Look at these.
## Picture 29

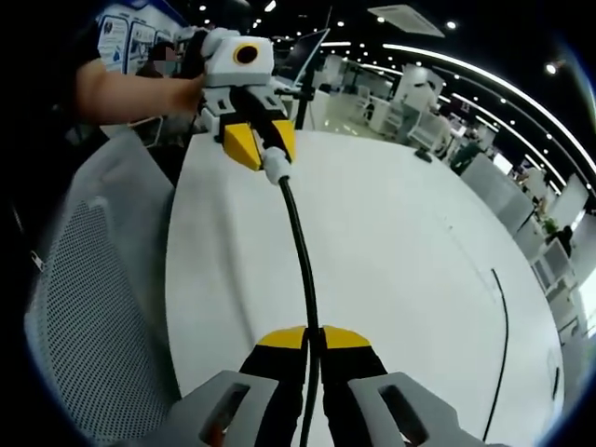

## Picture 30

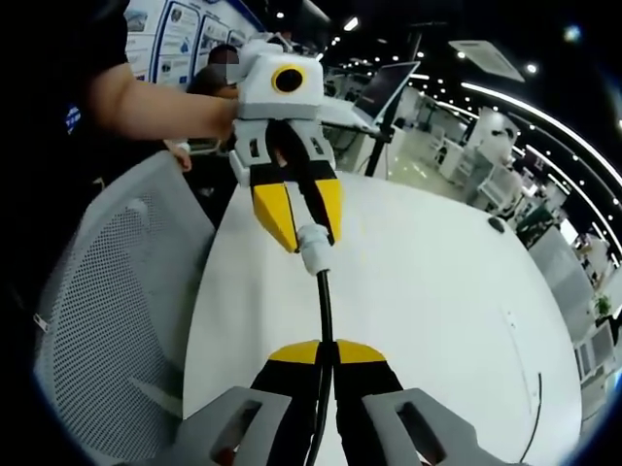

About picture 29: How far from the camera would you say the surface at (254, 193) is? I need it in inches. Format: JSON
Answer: {"estimate_in": 13.4}
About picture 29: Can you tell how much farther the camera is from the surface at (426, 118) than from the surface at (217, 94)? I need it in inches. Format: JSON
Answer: {"estimate_in": 82.6}
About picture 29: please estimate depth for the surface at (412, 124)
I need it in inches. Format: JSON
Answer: {"estimate_in": 101.7}
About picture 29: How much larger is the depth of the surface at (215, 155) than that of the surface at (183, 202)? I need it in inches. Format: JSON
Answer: {"estimate_in": 4.9}
